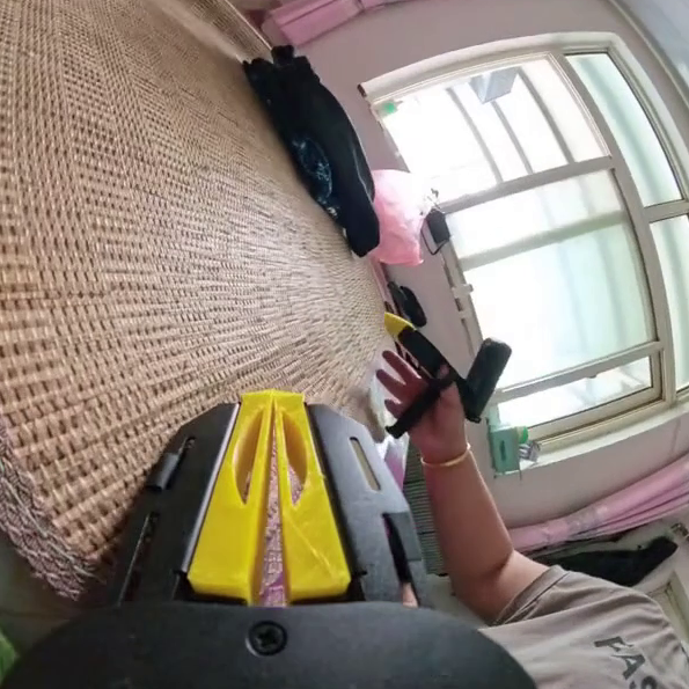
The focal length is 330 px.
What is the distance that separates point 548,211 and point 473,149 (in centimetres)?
56.5

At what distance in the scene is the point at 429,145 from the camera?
5.824 feet

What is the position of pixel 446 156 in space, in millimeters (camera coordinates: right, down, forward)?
(640, -1111, 1777)

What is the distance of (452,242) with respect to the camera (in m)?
1.831

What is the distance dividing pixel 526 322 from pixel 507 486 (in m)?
1.016

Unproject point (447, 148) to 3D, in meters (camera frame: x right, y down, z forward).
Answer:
(0.653, -1.164, 1.768)

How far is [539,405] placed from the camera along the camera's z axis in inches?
76.51

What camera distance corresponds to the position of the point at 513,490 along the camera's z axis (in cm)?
185.4

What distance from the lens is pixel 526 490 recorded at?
1.834 metres

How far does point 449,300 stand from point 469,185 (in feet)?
2.305

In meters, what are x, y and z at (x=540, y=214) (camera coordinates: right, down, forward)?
(1.200, -0.792, 1.758)

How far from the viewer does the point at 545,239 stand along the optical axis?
5.850 feet

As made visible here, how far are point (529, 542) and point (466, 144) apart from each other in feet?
7.835

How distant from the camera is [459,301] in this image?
6.084 ft

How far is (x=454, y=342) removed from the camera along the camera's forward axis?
1.884 meters

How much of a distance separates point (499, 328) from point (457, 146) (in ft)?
3.626

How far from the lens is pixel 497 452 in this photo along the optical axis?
1.803 m

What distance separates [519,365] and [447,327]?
0.562 meters
